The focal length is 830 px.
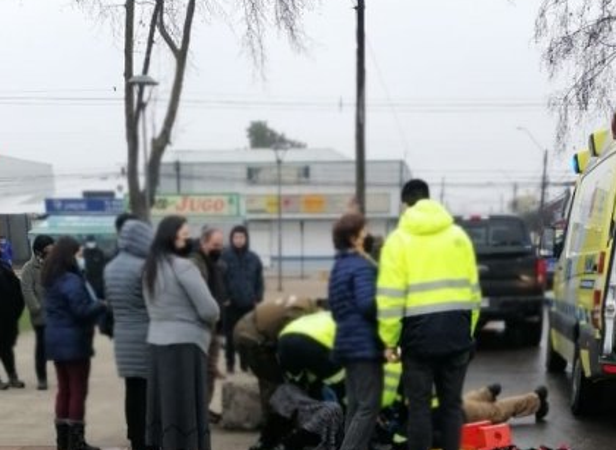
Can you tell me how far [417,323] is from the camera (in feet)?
16.4

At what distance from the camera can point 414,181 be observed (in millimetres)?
5425

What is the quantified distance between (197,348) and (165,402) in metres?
0.40

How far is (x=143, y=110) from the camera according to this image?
18898 millimetres

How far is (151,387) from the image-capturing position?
215 inches

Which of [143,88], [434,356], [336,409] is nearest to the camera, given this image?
[434,356]

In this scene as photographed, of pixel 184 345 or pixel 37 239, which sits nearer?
pixel 184 345

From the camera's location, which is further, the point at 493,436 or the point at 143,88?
the point at 143,88

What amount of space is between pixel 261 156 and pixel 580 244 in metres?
51.5

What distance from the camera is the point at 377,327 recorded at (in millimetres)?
5092

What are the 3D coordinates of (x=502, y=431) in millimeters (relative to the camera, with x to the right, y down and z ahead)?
(1441, 1536, 6097)

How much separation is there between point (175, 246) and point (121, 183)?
146ft

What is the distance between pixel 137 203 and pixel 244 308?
9616 mm

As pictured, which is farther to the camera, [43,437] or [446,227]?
[43,437]

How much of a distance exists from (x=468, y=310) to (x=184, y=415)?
6.38 feet

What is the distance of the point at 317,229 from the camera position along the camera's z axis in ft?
175

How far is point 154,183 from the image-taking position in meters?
19.7

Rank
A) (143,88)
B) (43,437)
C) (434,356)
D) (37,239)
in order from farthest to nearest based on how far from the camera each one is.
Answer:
(143,88) > (37,239) > (43,437) > (434,356)

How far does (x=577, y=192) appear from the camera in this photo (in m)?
9.50

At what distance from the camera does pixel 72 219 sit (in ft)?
41.8

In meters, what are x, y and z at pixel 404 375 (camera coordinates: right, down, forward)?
(0.60, 0.95, 5.18)

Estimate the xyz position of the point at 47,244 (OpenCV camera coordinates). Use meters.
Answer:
(-2.81, 0.21, 8.94)

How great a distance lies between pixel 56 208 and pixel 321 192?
3938 cm
